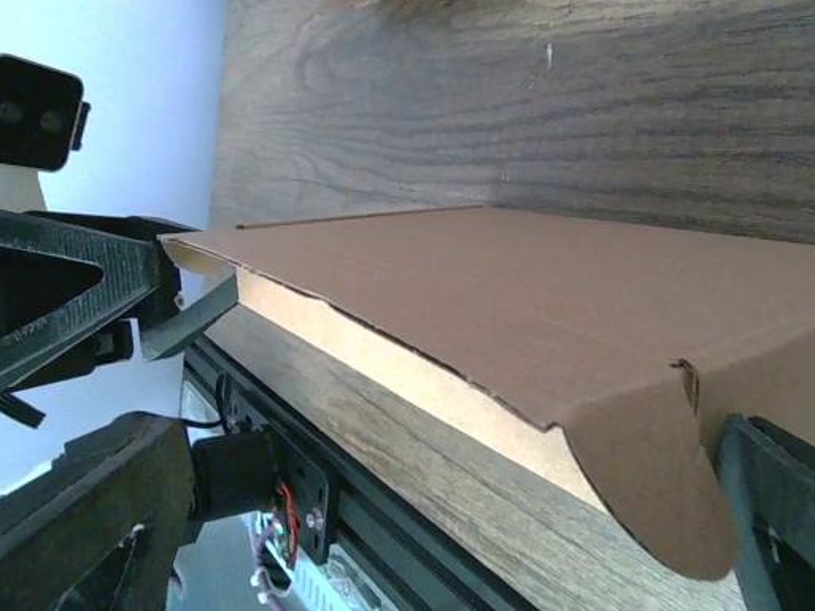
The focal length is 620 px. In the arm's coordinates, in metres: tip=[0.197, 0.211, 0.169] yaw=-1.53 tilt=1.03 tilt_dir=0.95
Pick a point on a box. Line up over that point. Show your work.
Box: pixel (591, 348)
Going straight down, the gripper lands at: (468, 450)
Error right in the picture ≈ 0.010 m
Error up in the picture ≈ 0.016 m
Picture right, in the arm's axes = (cos(yaw), sin(yaw)) = (cos(-1.53), sin(-1.53)) = (0.041, -0.999)
Picture up, in the arm's axes = (-sin(yaw), cos(yaw)) = (0.999, 0.041)
Move = error right × picture right + error up × picture up = 0.010 × (0.041, -0.999) + 0.016 × (0.999, 0.041) = (0.016, -0.009) m
New position = tip + move = (0.197, 0.211) + (0.016, -0.009) = (0.213, 0.202) m
Distance to move = √(0.016² + (-0.009)²) = 0.018 m
Lined up before moving (within 0.02 m)? 0.018 < 0.02, so yes
